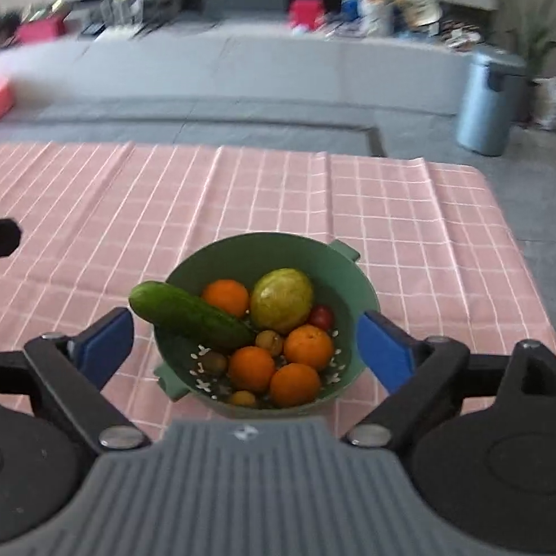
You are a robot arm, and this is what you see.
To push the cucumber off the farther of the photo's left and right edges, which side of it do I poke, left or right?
Left.
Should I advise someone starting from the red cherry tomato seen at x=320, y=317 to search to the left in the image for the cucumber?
Yes.
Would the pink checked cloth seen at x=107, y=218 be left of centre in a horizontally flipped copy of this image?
No.
